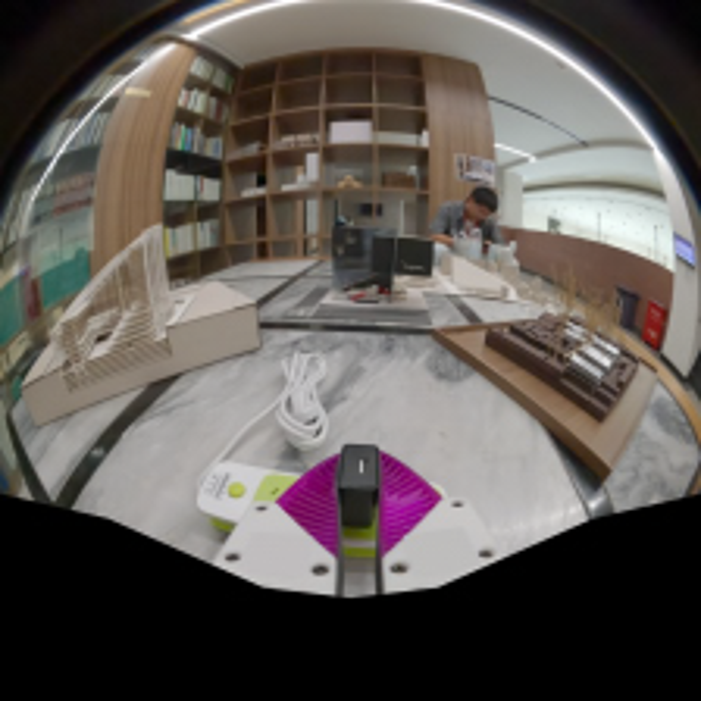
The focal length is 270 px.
Question: Nearer to camera: the pale desk at [189, 424], or the spot at pixel [530, 308]? If it isn't there, say "unknown".
Answer: the pale desk at [189, 424]

